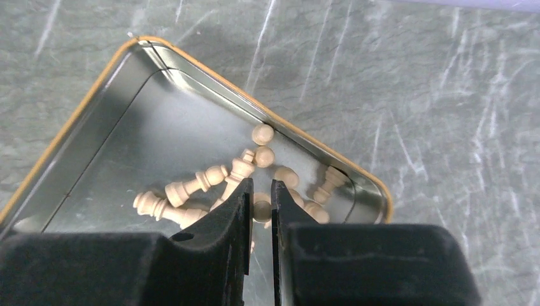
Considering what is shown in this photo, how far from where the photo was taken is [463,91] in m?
0.240

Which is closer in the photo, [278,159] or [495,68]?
[278,159]

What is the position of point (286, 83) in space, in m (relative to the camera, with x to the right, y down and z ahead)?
(0.009, -0.053, 0.218)

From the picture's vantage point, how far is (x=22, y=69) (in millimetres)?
191

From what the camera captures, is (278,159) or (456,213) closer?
(278,159)

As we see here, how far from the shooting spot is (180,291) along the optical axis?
0.047 meters

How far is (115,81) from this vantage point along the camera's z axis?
6.11 inches

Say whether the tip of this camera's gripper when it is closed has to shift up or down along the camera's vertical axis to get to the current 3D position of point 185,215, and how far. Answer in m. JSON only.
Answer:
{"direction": "down", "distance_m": 0.025}

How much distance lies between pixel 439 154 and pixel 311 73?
0.129m

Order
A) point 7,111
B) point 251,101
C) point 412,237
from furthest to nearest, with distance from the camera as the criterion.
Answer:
point 7,111 > point 251,101 > point 412,237

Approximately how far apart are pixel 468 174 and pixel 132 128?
27.6 centimetres

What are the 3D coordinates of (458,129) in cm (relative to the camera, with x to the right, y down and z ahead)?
(16.0, -2.0, 23.8)

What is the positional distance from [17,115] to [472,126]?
35.6 cm

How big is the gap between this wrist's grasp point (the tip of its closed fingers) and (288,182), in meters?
0.037

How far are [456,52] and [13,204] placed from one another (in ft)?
1.077

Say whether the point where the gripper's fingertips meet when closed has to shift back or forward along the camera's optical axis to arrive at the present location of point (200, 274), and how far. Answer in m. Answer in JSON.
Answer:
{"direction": "back", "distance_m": 0.098}

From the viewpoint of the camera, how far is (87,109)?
14.9 cm

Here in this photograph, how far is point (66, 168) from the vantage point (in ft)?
0.545

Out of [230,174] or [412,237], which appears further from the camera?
[230,174]

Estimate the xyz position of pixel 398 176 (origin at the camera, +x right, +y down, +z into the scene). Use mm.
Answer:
(102, 21, 229)

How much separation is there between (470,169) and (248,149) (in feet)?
0.641

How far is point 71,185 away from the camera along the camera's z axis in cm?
18.8

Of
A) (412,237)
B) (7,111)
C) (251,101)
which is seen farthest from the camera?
(7,111)

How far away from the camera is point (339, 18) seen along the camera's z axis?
22.6 centimetres

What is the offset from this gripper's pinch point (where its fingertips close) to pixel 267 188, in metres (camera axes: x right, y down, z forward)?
(0.000, 0.009, 0.059)

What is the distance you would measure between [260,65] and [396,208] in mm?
160

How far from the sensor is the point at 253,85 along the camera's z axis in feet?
0.701
